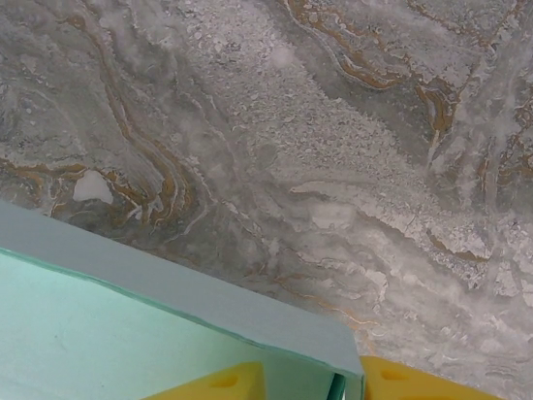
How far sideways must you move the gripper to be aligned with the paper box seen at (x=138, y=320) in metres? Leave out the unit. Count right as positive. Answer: -0.055
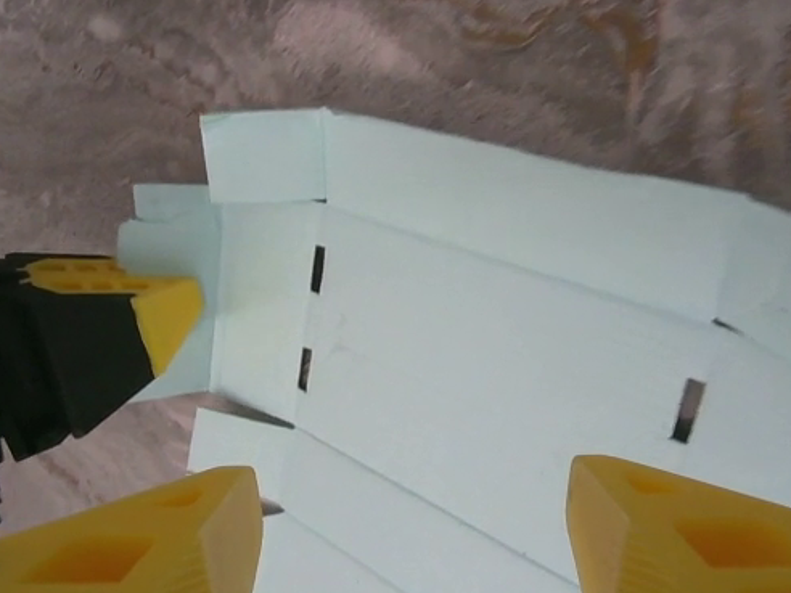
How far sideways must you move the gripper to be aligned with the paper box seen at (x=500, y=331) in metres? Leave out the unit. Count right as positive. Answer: 0.033
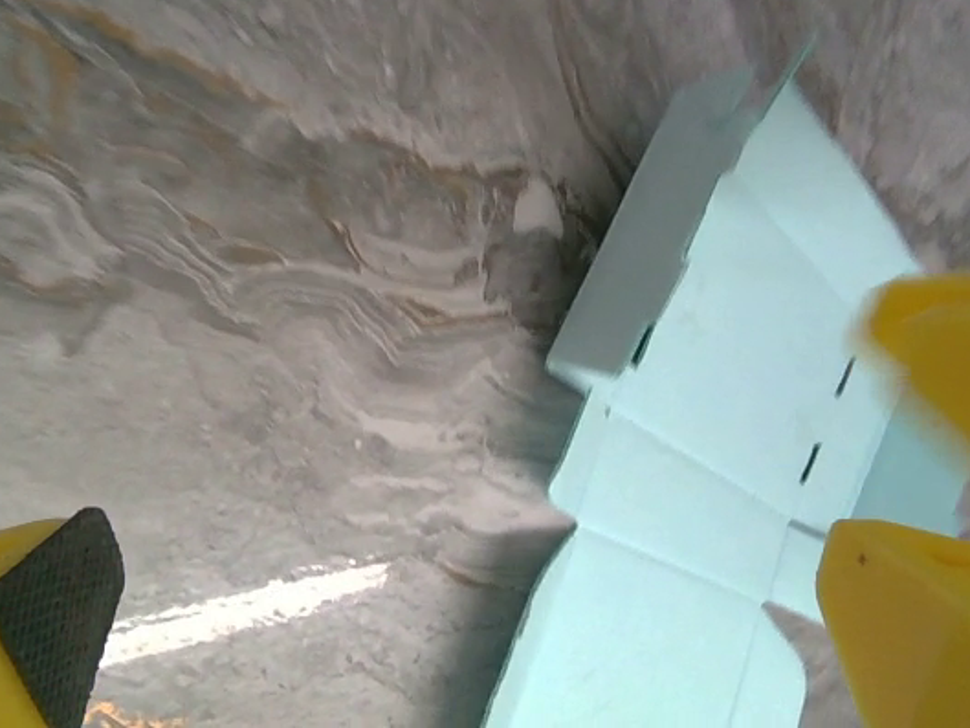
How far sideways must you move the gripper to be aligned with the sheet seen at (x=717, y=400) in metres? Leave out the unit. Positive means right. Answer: 0.103
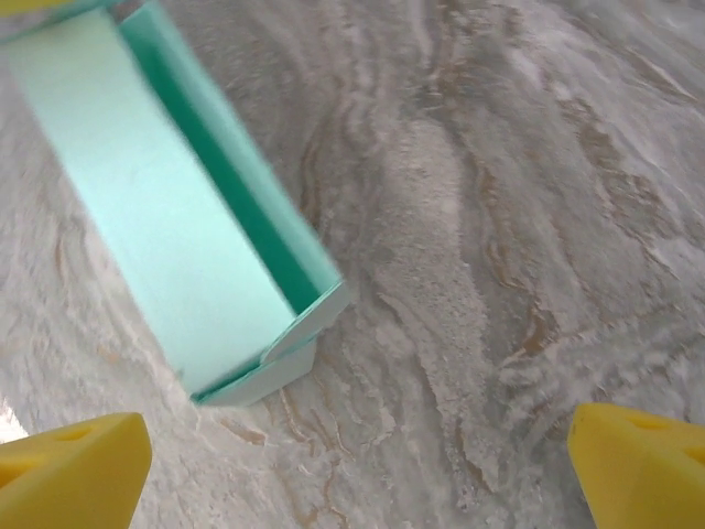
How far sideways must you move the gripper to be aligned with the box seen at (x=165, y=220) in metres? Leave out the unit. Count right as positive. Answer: -0.062
